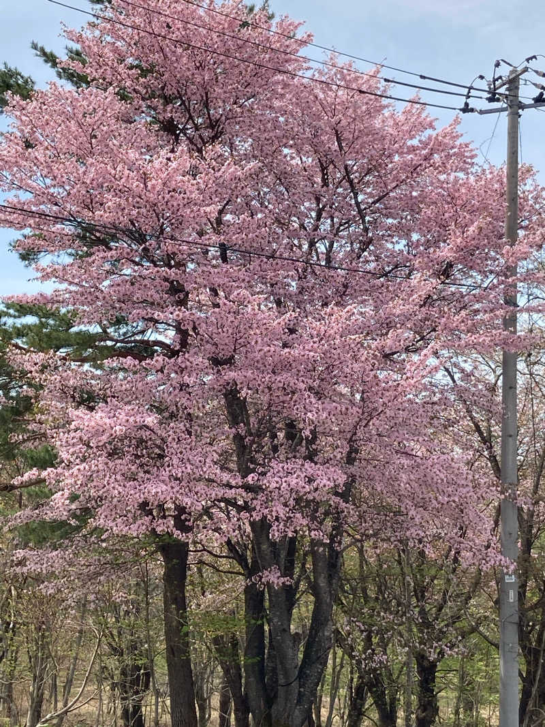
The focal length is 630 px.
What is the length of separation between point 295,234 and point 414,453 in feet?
13.8

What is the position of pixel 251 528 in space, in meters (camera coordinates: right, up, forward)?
(-0.33, -2.54, 9.73)

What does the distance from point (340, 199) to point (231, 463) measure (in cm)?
499

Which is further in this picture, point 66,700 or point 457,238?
point 66,700

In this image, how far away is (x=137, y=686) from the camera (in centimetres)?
1936

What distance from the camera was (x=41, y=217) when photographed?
9070 mm

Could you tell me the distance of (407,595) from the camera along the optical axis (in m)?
10.4

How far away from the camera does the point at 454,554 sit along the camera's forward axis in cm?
1244

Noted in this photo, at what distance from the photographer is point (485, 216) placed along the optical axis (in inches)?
360

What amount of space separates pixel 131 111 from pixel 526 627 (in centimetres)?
1200

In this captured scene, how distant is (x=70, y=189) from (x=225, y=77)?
12.9ft

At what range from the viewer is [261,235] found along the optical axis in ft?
31.8

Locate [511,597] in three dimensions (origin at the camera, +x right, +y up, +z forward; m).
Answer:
(2.77, -2.71, 7.31)

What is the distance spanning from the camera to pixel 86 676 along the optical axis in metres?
8.24

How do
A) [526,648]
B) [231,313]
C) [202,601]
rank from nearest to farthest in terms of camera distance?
[231,313]
[526,648]
[202,601]

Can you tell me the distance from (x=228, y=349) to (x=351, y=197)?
14.9 feet

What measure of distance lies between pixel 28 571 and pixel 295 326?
6740mm

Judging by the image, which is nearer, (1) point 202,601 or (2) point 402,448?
(2) point 402,448

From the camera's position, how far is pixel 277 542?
34.5ft

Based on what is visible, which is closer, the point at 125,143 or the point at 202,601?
the point at 125,143

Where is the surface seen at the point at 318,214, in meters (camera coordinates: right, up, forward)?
(0.81, 2.61, 11.10)

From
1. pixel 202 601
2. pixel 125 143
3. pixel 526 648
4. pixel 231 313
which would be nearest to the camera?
pixel 231 313

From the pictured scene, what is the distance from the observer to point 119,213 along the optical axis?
8.09 meters
